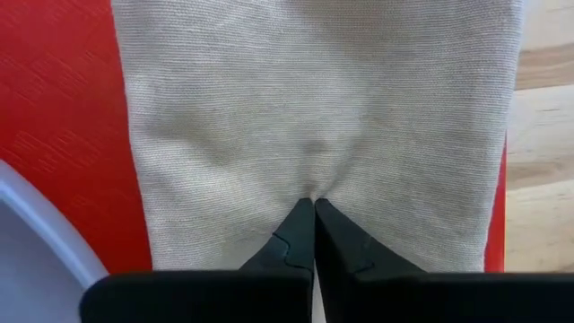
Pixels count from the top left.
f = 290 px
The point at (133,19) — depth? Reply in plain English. That's 3.5 inches.
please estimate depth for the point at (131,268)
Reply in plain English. Approximately 4.1 inches.
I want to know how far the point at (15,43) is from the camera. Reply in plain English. Close to 3.4 inches.
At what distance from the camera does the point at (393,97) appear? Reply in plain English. Somewhere near 4.2 inches.
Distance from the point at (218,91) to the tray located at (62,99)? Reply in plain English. The distance is about 1.9 inches.
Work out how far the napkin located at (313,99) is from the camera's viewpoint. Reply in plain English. 4.1 inches from the camera.
